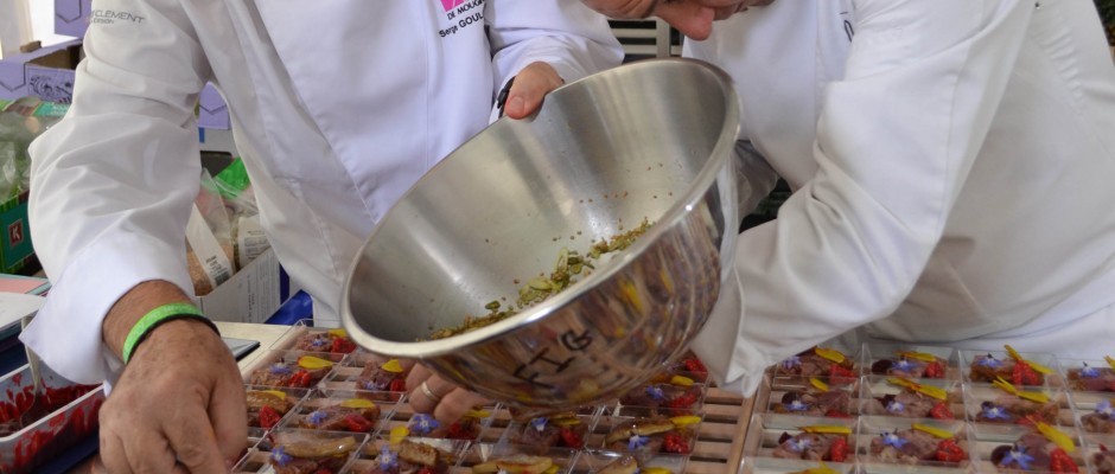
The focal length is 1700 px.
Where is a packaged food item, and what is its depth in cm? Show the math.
Location: (1017, 404)
Edges: (968, 402), (1068, 412)
Apparent size = √((1068 - 968)² + (412 - 402)²) = 100 px
Real size ≈ 8.9 cm
Depth = focal length · real size / apparent size = 1700 · 8.9 / 100 = 151.3 cm
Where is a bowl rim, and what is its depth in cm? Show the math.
Location: (586, 281)
Edges: (373, 352), (736, 110)
Apparent size = √((736 - 373)² + (352 - 110)²) = 436 px
Real size ≈ 30.6 cm
Depth = focal length · real size / apparent size = 1700 · 30.6 / 436 = 119.3 cm
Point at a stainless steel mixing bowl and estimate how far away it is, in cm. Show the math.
Location: (548, 212)
Edges: (374, 351), (737, 127)
Apparent size = √((737 - 374)² + (351 - 127)²) = 427 px
Real size ≈ 36.5 cm
Depth = focal length · real size / apparent size = 1700 · 36.5 / 427 = 145.3 cm
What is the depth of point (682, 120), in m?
1.46
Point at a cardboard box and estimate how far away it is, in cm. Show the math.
Location: (248, 293)
Edges: (206, 315), (280, 271)
Apparent size = √((280 - 206)² + (315 - 271)²) = 86 px
Real size ≈ 11.6 cm
Depth = focal length · real size / apparent size = 1700 · 11.6 / 86 = 229.3 cm
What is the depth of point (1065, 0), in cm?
161.5
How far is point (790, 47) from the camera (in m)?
1.68
